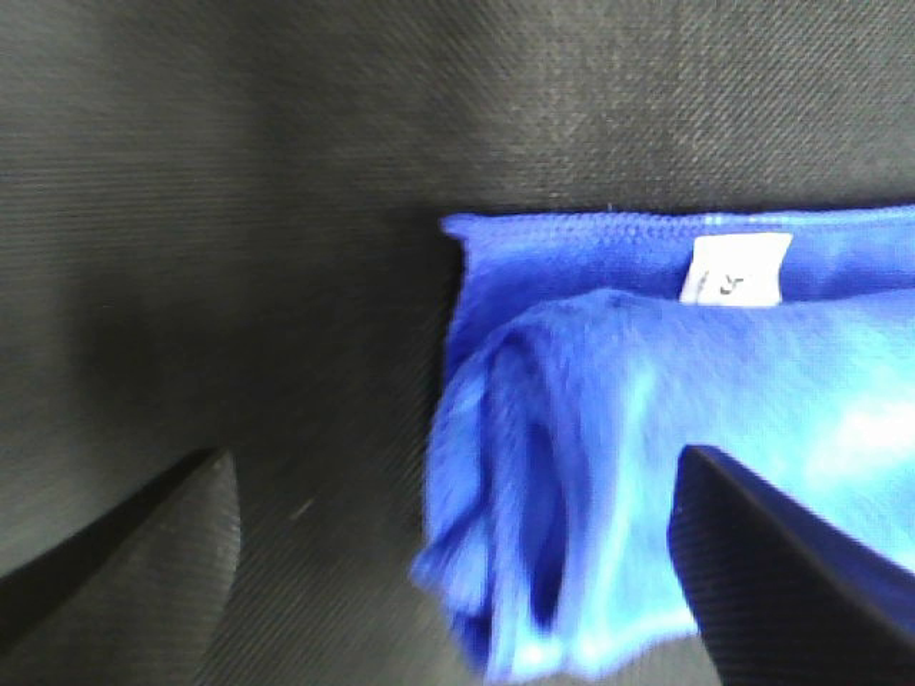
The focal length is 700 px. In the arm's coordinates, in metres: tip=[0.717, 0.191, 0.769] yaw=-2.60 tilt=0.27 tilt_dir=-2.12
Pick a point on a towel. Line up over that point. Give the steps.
Towel: pixel (644, 415)
Going straight down, the gripper lands at: (413, 417)
Offset right in the picture ≈ 0.040 m
Offset up in the picture ≈ 0.009 m
Picture right, in the arm's axes = (cos(yaw), sin(yaw)) = (cos(-2.60), sin(-2.60)) = (-0.857, -0.516)
Picture up, in the arm's axes = (-sin(yaw), cos(yaw)) = (0.516, -0.857)
Move = offset right · picture right + offset up · picture up = 0.040 · (-0.857, -0.516) + 0.009 · (0.516, -0.857) = (-0.030, -0.028) m
Target = tip + move = (0.717, 0.191) + (-0.030, -0.028) = (0.687, 0.163) m
Distance to move = √((-0.030)² + (-0.028)²) = 0.041 m
Lined up already (within 0.02 m)? 0.041 ≥ 0.02, so no
